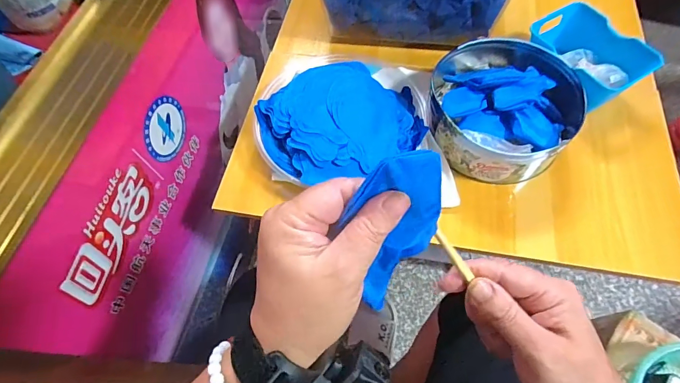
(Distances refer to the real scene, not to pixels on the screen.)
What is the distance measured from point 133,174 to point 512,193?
0.489 metres

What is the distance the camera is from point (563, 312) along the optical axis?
0.241 metres

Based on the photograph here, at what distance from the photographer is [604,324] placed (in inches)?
29.27

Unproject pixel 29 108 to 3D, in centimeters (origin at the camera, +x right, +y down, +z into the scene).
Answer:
(-26.3, -7.0, 31.9)

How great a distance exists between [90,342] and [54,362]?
0.135 ft

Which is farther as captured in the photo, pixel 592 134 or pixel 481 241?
pixel 592 134

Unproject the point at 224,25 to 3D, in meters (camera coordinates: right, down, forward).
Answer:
(-0.190, -0.272, 0.616)

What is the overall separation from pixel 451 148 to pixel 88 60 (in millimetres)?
413

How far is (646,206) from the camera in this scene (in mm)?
470

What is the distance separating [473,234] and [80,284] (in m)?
0.464

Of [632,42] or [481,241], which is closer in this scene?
[481,241]

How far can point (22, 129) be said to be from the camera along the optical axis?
12.41 inches

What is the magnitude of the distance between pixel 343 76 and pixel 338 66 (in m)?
0.021

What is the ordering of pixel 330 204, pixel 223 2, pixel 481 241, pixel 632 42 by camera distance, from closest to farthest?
pixel 330 204
pixel 481 241
pixel 632 42
pixel 223 2

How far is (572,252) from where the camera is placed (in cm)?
45.4

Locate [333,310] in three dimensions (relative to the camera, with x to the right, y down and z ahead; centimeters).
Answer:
(-0.4, 6.6, 20.7)

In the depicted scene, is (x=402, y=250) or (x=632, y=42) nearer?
(x=402, y=250)

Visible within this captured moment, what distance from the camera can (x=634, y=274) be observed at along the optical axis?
0.436 m

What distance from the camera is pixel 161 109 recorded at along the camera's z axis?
0.504 metres

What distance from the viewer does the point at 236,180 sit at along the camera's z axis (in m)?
0.521

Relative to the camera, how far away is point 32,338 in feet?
1.331

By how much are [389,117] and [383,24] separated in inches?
6.49

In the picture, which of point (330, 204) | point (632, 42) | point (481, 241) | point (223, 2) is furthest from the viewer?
point (223, 2)
